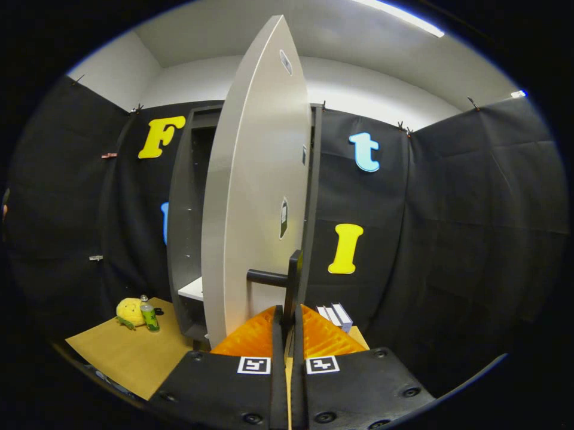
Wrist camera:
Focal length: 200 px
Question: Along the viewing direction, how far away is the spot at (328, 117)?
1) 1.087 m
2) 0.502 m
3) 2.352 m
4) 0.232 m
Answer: 1

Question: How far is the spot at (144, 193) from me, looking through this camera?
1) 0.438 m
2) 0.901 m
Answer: 2

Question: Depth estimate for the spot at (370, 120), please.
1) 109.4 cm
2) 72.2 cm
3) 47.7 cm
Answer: 1

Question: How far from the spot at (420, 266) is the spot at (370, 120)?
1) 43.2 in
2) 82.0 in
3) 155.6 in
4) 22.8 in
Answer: 1

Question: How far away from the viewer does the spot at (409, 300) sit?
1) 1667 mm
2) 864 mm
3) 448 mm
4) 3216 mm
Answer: 2

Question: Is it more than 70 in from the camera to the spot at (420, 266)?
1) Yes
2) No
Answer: 2

